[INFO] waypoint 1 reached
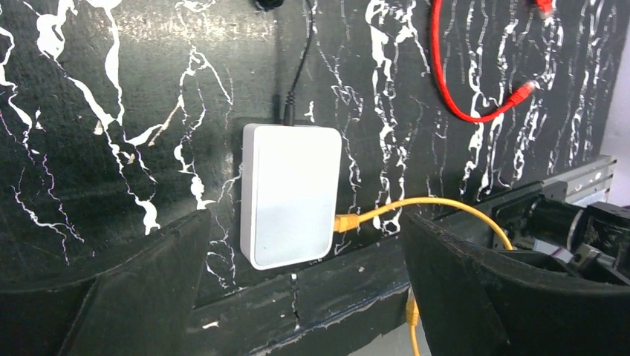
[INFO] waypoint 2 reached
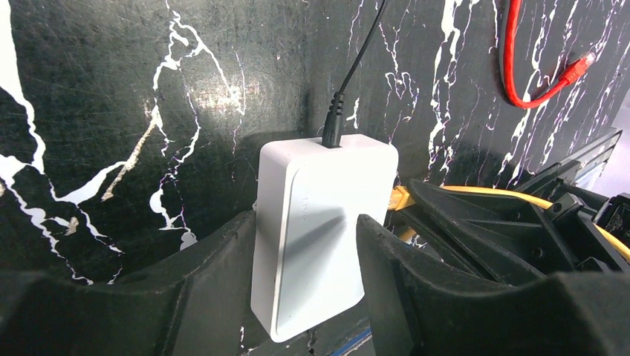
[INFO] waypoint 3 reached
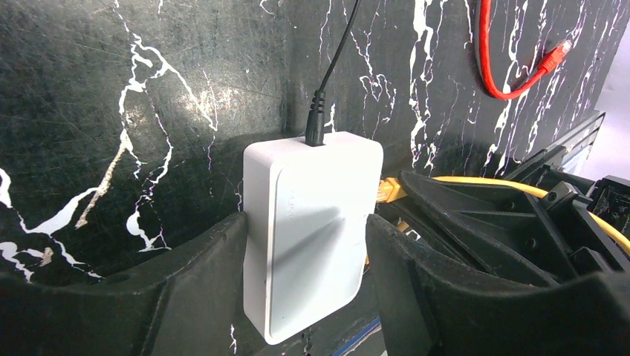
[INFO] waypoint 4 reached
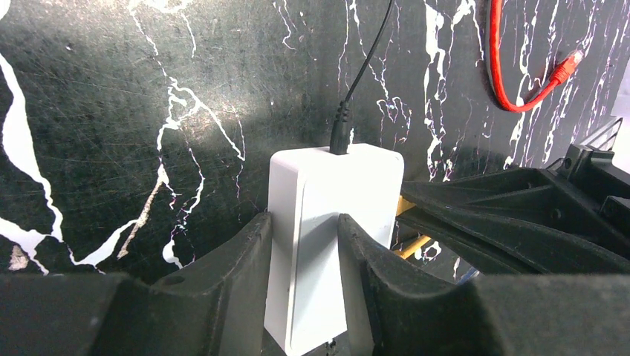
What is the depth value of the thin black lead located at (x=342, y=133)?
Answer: 14.9 cm.
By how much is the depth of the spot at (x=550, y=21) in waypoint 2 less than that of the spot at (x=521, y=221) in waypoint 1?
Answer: 20.0 cm.
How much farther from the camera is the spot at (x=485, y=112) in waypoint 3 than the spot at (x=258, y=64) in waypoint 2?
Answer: 15.4 cm.
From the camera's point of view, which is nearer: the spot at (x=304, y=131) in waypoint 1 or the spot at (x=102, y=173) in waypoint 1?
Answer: The spot at (x=102, y=173) in waypoint 1.
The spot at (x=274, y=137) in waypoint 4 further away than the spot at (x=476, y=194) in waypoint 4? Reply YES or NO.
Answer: NO.
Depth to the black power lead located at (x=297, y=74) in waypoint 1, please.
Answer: 23.4 cm.
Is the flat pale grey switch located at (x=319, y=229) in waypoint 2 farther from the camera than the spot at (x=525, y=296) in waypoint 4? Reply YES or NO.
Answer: YES.
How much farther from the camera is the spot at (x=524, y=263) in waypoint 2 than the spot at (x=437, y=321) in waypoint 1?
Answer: 5.3 cm.
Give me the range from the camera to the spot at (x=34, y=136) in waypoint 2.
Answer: 9.2 cm.
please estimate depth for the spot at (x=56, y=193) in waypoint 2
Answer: 10.0 cm.
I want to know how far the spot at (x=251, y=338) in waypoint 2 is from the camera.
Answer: 18.7 cm.
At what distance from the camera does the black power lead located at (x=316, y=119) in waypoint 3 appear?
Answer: 13.8 cm.
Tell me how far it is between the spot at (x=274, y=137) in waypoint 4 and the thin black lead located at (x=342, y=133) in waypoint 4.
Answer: 3.2 cm.
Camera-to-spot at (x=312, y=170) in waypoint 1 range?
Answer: 23.3 cm.
